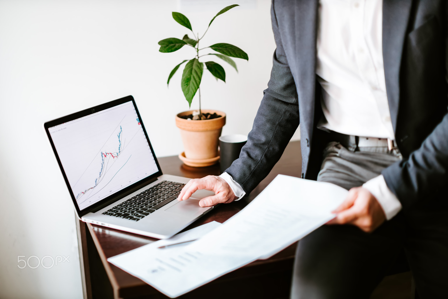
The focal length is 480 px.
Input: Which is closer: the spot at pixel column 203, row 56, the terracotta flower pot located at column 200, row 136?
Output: the terracotta flower pot located at column 200, row 136
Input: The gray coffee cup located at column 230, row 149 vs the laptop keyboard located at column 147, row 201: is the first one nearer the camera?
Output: no
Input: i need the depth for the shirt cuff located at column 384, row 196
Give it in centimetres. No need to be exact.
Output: approx. 90 cm
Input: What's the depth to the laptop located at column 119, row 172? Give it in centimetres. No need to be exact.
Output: approx. 117 cm
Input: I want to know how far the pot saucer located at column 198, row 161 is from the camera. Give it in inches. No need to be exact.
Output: approx. 55 in
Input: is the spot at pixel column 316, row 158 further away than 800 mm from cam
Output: yes
